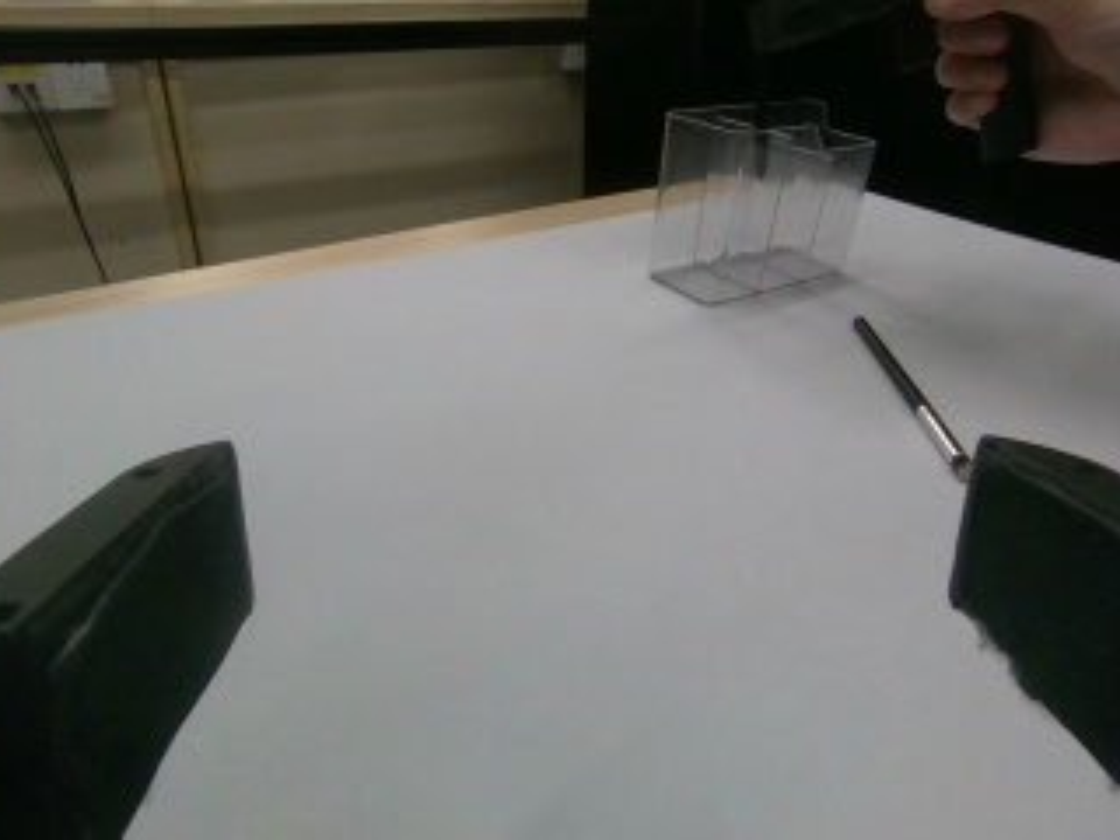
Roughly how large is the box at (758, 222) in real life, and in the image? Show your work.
Physical span ≈ 12.3 cm
Edges: (750, 294), (773, 103)
Span in the image = √((773 − 750)² + (294 − 103)²) = 192 px
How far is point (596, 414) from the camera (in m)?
0.34
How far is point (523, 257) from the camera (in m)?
0.51
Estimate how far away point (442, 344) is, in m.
0.40
